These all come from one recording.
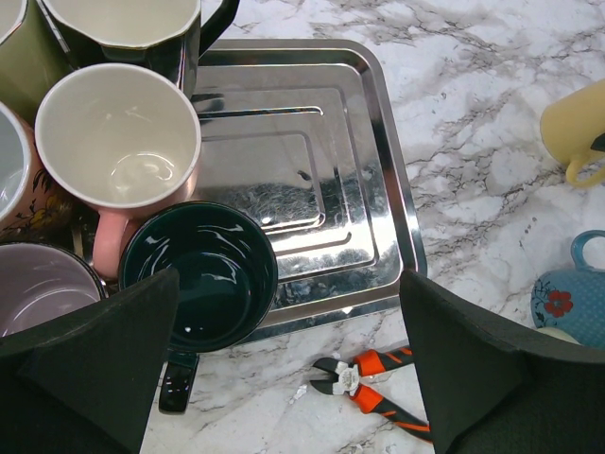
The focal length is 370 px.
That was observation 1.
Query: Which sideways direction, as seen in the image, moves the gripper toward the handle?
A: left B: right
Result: A
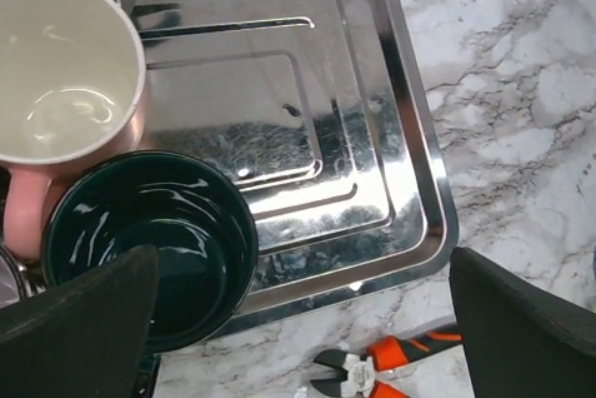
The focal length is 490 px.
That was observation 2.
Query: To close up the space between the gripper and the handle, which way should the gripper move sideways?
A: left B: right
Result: B
